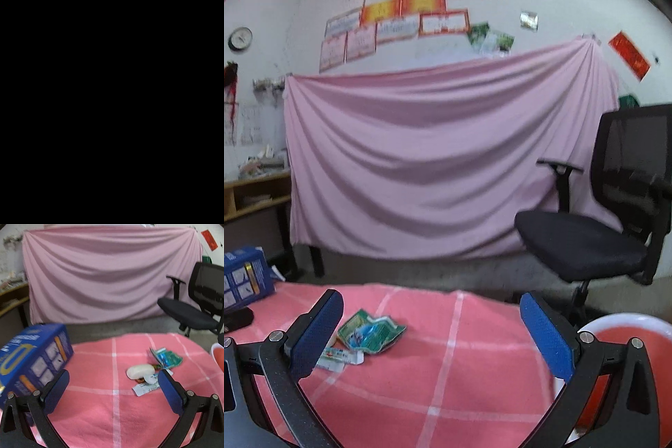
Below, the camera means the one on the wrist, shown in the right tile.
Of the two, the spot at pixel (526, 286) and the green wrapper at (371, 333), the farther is the spot at pixel (526, 286).
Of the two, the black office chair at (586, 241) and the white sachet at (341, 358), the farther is the black office chair.
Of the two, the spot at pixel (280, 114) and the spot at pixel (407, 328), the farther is the spot at pixel (280, 114).
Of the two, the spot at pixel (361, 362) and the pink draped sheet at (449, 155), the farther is the pink draped sheet at (449, 155).
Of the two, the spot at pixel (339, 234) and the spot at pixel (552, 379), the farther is the spot at pixel (339, 234).
